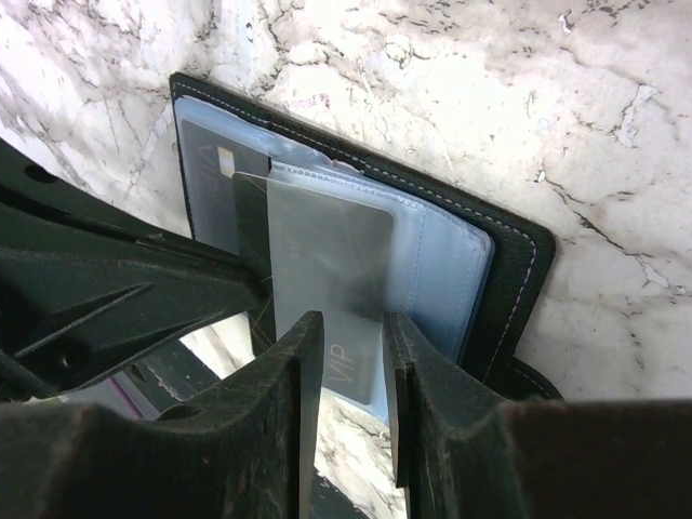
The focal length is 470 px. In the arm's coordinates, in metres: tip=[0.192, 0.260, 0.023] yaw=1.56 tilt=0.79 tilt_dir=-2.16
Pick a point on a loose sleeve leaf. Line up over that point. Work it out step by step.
Loose sleeve leaf: pixel (332, 254)
Where the gripper would land: (369, 311)
Gap right in the picture ≈ -0.014 m
Gap up in the picture ≈ 0.017 m
Picture right, in the arm's axes = (cos(yaw), sin(yaw)) = (cos(1.56), sin(1.56)) = (0.011, 1.000)
Picture up, in the arm's axes = (-sin(yaw), cos(yaw)) = (-1.000, 0.011)
Move = gap right * picture right + gap up * picture up = -0.014 * (0.011, 1.000) + 0.017 * (-1.000, 0.011) = (-0.017, -0.014) m
Goal = tip + move = (0.192, 0.260) + (-0.017, -0.014) = (0.175, 0.246) m
Distance to move = sqrt((-0.017)^2 + (-0.014)^2) = 0.022 m
Lined up before moving (within 0.02 m)? 0.022 >= 0.02, so no
